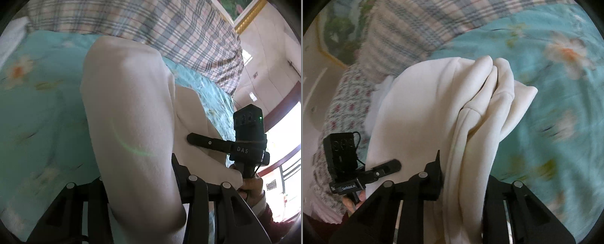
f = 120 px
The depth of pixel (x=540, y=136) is 0.114m.
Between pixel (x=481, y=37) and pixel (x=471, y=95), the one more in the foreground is pixel (x=471, y=95).
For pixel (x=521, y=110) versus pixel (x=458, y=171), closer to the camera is pixel (x=458, y=171).
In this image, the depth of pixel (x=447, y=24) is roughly 0.259m.
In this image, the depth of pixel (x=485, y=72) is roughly 0.101m.
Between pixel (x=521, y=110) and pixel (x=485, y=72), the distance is 0.054m.
